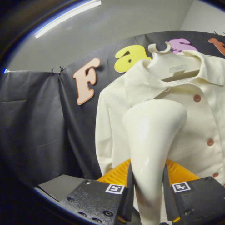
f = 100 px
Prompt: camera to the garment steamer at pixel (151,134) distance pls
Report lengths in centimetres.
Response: 10.6 cm

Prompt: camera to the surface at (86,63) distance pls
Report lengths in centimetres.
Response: 69.8 cm

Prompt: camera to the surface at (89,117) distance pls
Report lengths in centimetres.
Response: 63.2 cm

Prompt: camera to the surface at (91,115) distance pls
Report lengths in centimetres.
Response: 62.3 cm

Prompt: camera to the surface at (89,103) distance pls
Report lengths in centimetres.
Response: 63.9 cm

